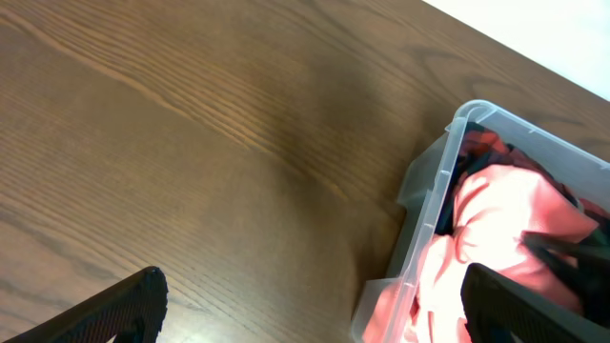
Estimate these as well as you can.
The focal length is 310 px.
Q1. Should the hand be moved left or right to match up with the coral-pink cloth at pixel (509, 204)? Answer in a sentence.
A1. I'd say right.

Q2. From the fingertips, how far forward (along the gripper axis) is the coral-pink cloth? Tell me briefly.
A2. Approx. 15.3 cm.

